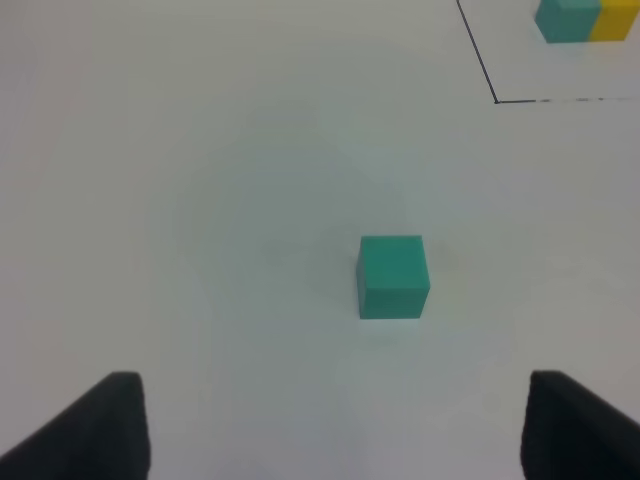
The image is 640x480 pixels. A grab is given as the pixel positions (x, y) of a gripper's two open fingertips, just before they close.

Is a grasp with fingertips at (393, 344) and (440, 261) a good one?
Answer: No

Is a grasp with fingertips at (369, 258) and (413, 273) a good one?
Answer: No

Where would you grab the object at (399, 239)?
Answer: [[342, 285], [435, 285]]

